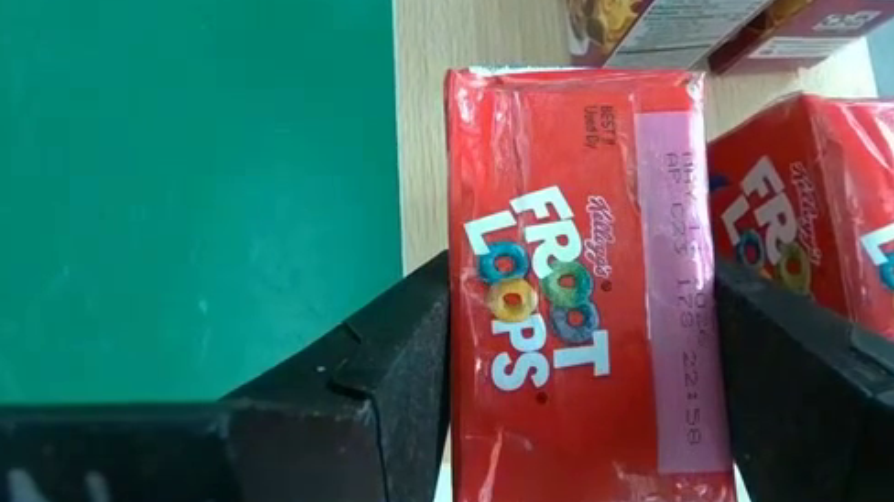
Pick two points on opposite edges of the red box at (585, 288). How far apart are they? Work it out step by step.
Actual size ≈ 4.0 cm
Edge pixels: (454, 291), (712, 287)
Size in pixels = sqrt((712 - 454)^2 + (291 - 287)^2) = 258 px
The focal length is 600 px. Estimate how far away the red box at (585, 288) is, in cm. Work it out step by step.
Depth = focal length * actual size / size in pixels = 600 * 4.0 / 258 = 9.3 cm
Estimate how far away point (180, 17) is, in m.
0.35
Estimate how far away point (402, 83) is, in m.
0.22
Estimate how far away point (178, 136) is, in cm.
33.9
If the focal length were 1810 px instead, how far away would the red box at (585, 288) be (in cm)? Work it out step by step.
Depth = focal length * actual size / size in pixels = 1810 * 4.0 / 258 = 28.1 cm
